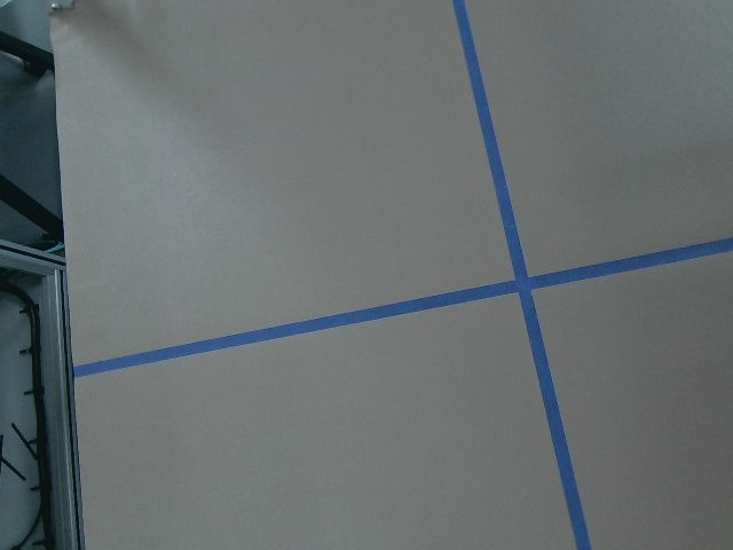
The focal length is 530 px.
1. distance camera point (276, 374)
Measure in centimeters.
43.7
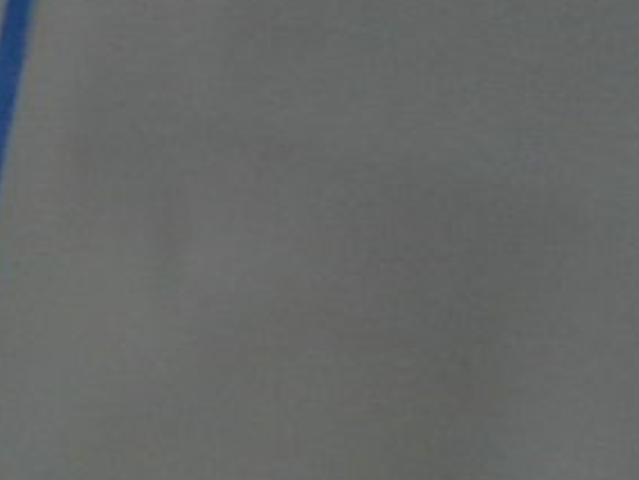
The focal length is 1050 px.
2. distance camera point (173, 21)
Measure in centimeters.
31.4
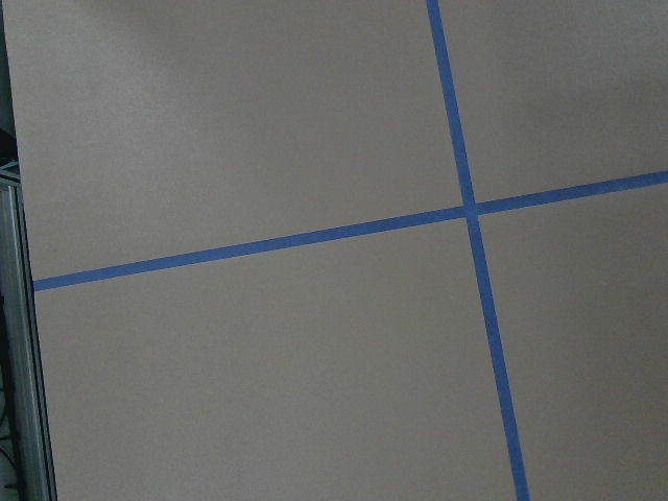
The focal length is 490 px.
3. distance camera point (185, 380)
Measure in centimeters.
41.7
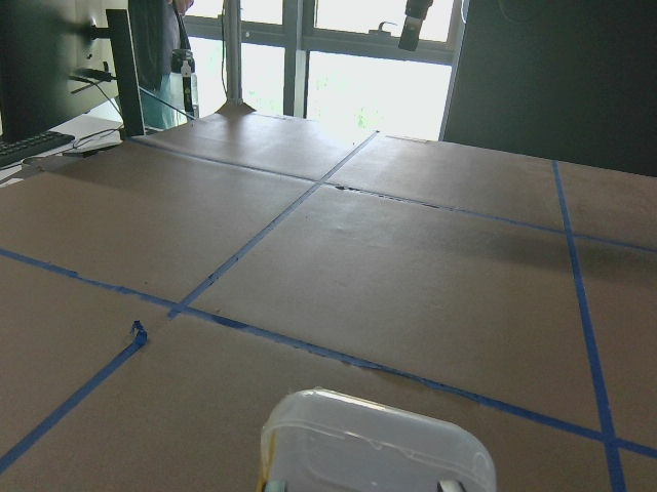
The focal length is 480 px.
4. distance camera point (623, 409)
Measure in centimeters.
40.8
